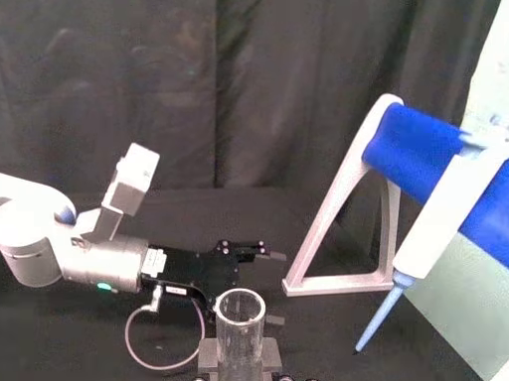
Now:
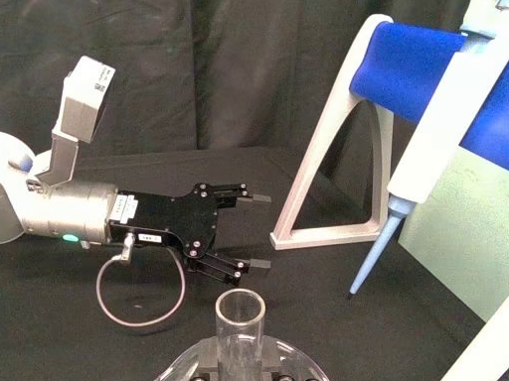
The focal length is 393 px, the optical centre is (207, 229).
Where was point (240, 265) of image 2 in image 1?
hidden
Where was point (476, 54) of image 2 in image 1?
[472, 160]
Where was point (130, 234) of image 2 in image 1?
[159, 286]
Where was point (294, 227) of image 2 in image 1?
[306, 275]
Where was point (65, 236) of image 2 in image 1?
[99, 284]
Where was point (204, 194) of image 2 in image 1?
[226, 251]
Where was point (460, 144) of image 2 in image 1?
[459, 230]
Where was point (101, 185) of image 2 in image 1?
[135, 240]
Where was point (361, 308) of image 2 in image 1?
[366, 358]
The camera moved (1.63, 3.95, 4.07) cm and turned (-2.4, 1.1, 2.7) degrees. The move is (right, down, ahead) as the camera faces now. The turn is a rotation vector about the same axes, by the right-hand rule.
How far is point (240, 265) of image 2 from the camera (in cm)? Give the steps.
Same point in image 1: hidden, so can't triangulate
Depth by eye ~ 34.8 cm
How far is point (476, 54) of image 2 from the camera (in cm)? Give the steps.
Same point in image 1: (472, 160)
Lens distortion: small
With the camera's turn undone = (472, 160) rotated by (2.4, -1.1, -2.7) degrees = (460, 132)
Disparity in y = 132 - 54 = 78 px
Pixels from centre = 132 - 229 = -97 px
Depth = (focal length * move down - pixels from centre * move ahead) / disparity = (393 * 3.95 - (-97) * 4.07) / 78 = (1552.35 - (-394.79)) / 78 = 1947.14 / 78 = 25.0 cm
